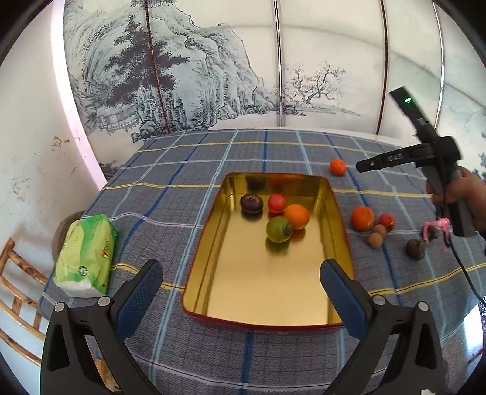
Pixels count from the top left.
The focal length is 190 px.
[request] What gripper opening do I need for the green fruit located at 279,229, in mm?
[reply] Something like 37 millimetres.
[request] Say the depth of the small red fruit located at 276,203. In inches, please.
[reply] Roughly 11.4 inches from the viewpoint.
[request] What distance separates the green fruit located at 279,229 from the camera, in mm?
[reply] I'd estimate 243 millimetres.
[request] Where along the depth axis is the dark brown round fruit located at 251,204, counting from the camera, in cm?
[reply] The camera is 29.9 centimetres from the dark brown round fruit located at 251,204.
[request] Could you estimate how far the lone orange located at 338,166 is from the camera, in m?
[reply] Around 0.363 metres.
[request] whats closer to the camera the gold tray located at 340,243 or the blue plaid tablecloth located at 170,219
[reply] That would be the gold tray.
